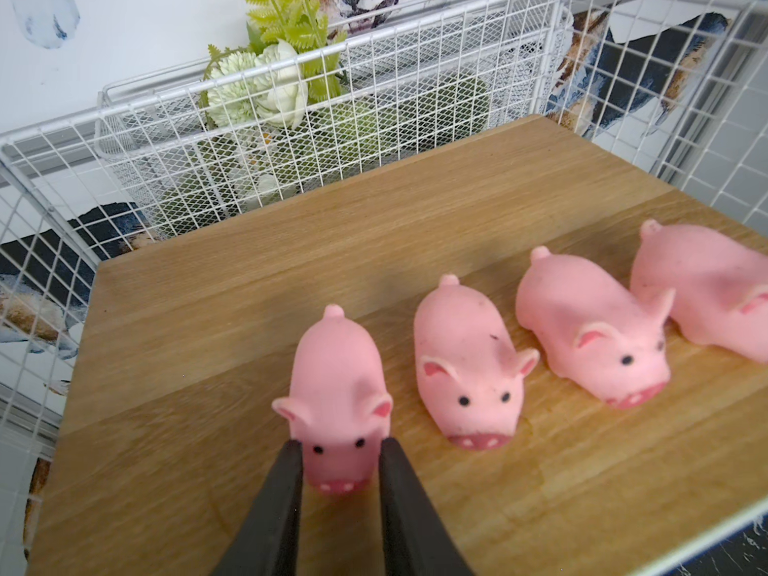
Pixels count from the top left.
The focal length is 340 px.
### Is the pink pig located at <743, 304> sitting left or right of the fingertips?
1: right
2: left
1

### How far forward of the tool tip is the pink pig located at <743, 304>, along the tool axis?
1: 20 millimetres
2: 10 millimetres
1

